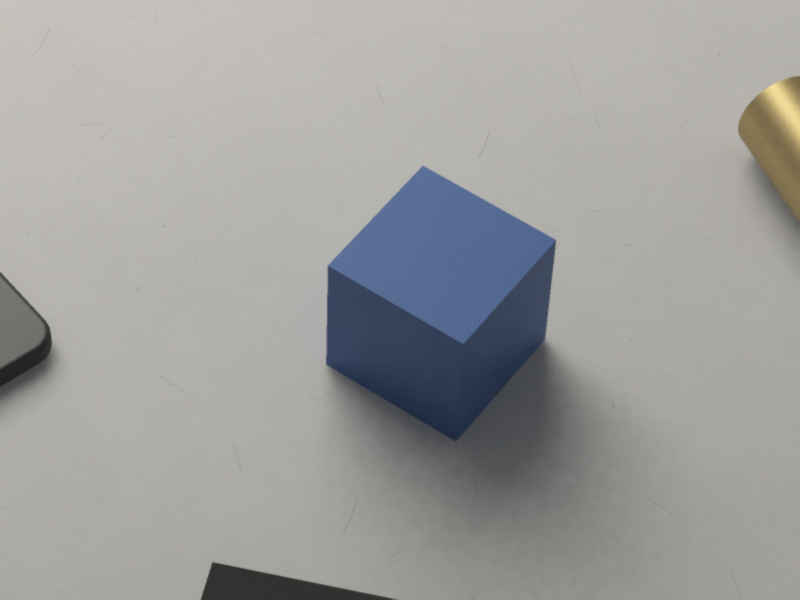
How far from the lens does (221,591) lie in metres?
0.857

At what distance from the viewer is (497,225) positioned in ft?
3.089

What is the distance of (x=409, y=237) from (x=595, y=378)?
83mm

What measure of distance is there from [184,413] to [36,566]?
74 millimetres

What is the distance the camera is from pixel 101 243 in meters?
0.999

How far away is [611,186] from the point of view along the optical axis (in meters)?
1.021

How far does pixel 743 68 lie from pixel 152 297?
0.233 metres

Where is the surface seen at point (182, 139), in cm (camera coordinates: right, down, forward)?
(-7.6, -5.6, 102.9)

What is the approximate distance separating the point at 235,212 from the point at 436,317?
0.391 ft

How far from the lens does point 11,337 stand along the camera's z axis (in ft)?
3.159

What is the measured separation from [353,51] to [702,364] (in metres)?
0.180

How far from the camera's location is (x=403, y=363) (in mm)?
940

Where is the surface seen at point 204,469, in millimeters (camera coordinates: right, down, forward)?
(-62, 54, 943)

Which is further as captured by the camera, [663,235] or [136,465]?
[663,235]

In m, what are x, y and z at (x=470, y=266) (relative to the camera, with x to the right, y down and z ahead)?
(0.022, -0.011, 0.931)

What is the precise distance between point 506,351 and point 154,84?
17.9 centimetres

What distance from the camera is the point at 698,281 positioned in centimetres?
99.6

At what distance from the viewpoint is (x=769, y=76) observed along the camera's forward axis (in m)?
1.056

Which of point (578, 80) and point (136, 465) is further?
point (578, 80)

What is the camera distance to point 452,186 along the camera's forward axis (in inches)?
37.44

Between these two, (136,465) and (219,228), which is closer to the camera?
(136,465)
